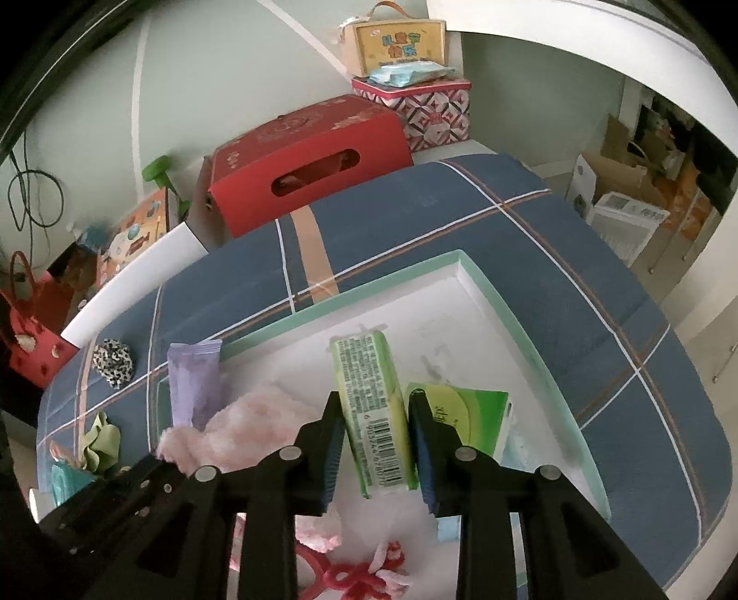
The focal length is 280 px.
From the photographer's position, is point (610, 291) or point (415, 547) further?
point (610, 291)

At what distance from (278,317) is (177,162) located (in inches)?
21.95

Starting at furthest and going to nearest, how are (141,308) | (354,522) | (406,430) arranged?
(141,308)
(354,522)
(406,430)

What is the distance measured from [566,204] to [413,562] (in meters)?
0.38

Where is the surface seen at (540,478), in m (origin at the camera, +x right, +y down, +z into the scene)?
(0.048, 0.044, 0.063)

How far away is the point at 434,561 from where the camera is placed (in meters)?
0.13

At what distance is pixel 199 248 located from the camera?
362mm

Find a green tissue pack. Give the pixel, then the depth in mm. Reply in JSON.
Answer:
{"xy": [369, 383], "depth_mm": 104}

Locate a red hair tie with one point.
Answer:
(351,573)

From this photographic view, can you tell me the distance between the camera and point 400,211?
29.1cm

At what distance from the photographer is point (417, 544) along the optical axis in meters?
0.14

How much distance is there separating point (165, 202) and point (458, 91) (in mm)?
600

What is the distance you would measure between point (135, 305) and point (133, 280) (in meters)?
0.05

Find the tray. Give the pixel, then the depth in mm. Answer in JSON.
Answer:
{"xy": [369, 305], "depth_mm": 226}

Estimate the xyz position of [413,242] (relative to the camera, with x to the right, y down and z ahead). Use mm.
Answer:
(38, -79, 262)

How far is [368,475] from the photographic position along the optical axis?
96 mm

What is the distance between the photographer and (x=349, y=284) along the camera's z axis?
0.25m

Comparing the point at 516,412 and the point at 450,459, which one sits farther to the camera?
the point at 516,412

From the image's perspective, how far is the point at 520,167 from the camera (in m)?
0.31

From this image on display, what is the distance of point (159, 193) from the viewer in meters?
0.39
